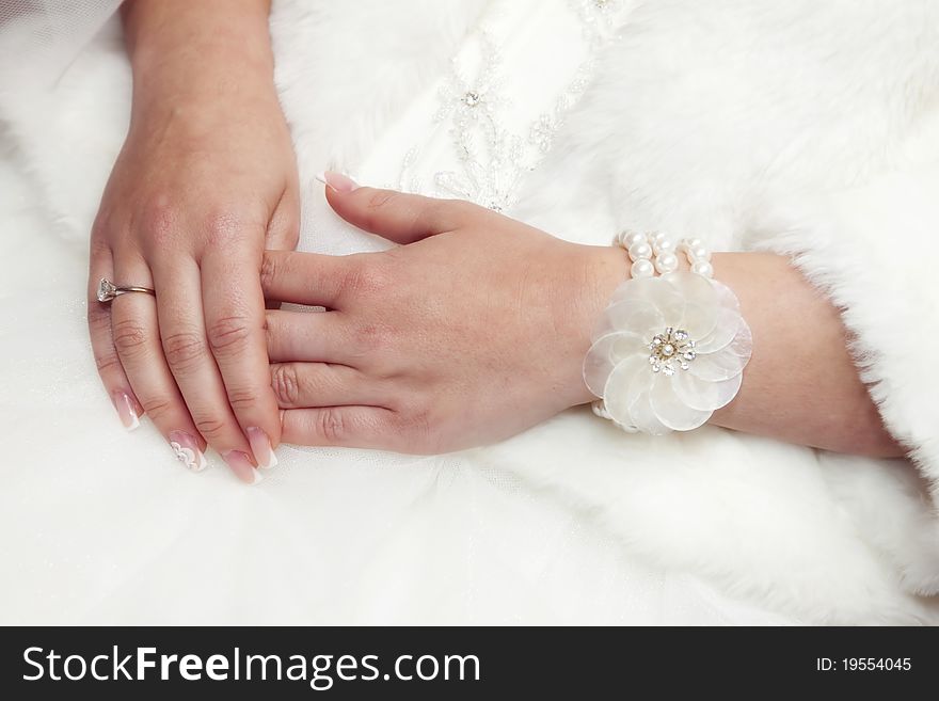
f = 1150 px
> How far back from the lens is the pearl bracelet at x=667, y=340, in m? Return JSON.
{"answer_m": 0.425}
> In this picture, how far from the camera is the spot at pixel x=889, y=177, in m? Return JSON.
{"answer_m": 0.423}
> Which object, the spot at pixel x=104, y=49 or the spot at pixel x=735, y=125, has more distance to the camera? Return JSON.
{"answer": "spot at pixel x=104, y=49"}
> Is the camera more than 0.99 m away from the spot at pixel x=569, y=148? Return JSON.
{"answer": false}
